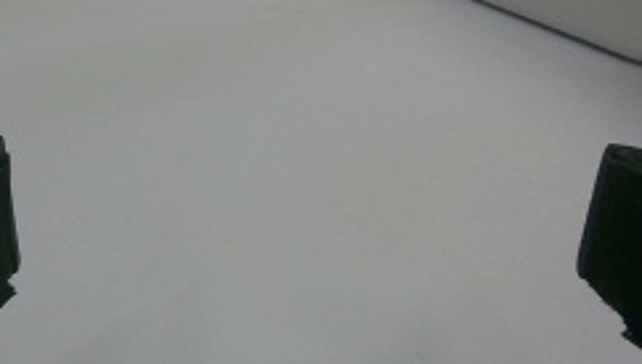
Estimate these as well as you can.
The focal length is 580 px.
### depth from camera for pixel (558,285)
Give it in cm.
around 24.2 cm

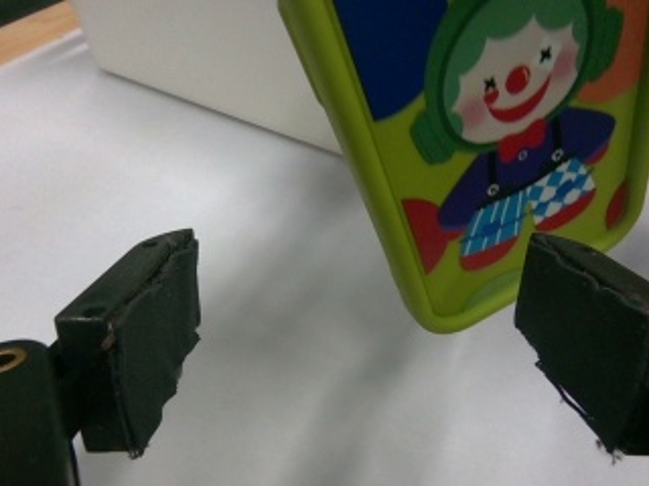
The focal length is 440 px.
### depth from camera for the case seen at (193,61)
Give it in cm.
around 27.0 cm

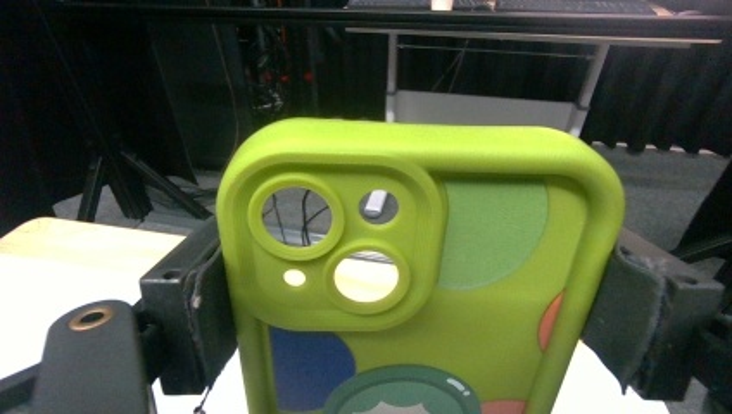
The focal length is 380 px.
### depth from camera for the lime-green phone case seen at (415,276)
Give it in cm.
around 7.4 cm

